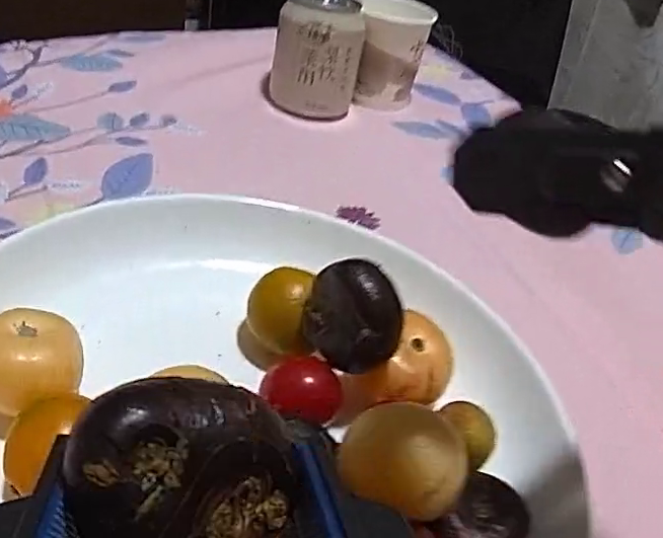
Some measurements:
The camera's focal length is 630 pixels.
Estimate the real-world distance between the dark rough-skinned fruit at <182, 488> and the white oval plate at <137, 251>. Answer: 19.7 centimetres
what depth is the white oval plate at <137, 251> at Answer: 27.3 centimetres
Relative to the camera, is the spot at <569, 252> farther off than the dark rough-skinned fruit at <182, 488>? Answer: Yes
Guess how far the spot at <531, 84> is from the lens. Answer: 164.3 centimetres
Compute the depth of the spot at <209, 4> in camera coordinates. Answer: 117.2 centimetres
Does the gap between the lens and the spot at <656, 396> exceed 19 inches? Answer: No
